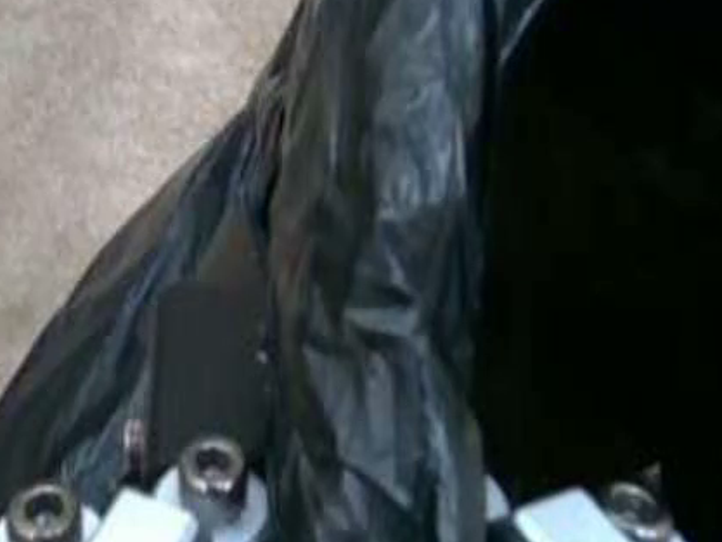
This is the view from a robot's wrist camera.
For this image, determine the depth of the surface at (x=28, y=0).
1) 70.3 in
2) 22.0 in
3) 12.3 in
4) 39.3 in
2
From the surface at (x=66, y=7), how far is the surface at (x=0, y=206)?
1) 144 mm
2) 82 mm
1
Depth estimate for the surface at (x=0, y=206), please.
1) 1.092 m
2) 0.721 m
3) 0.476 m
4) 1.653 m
3
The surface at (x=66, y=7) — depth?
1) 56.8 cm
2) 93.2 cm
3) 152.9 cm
1
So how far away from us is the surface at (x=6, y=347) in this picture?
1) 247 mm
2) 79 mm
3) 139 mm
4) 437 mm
4
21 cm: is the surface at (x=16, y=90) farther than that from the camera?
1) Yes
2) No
1
